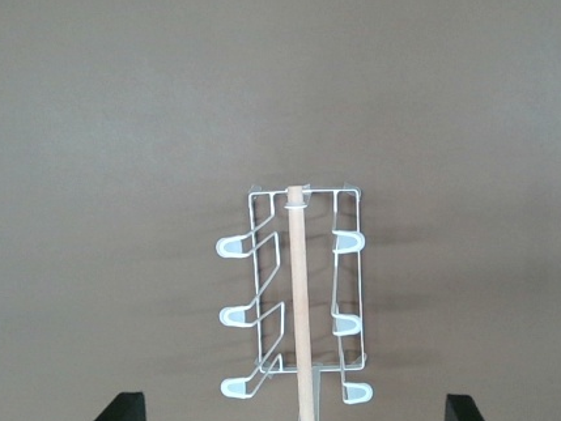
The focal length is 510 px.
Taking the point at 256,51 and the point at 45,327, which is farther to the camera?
the point at 45,327

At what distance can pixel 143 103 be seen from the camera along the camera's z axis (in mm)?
628

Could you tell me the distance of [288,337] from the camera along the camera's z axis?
0.64m

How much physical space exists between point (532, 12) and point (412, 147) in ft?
0.68

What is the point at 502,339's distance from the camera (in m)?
0.61

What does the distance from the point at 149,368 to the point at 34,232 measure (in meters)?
0.22

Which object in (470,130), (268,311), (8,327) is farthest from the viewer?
(8,327)

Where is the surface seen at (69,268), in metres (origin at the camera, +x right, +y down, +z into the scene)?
(-0.262, 0.074, 0.657)

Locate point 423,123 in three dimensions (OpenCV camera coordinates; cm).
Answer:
(17.0, -10.4, 59.7)

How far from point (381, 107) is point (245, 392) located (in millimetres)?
354

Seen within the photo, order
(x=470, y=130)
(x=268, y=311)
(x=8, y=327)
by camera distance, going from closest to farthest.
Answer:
(x=470, y=130), (x=268, y=311), (x=8, y=327)

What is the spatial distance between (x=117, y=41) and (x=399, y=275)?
0.44 metres

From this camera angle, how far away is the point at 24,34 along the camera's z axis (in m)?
0.63

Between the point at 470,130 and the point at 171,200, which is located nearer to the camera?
the point at 470,130

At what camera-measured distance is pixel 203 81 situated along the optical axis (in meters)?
0.62

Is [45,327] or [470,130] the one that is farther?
[45,327]

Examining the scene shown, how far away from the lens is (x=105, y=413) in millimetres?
141

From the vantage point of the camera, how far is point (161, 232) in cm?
64.1

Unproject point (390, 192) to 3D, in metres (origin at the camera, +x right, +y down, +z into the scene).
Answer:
(0.134, -0.021, 0.608)

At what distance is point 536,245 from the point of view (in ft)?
1.96

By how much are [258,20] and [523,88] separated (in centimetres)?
32.3

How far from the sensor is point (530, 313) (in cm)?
60.5

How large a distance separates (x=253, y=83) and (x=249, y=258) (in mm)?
211
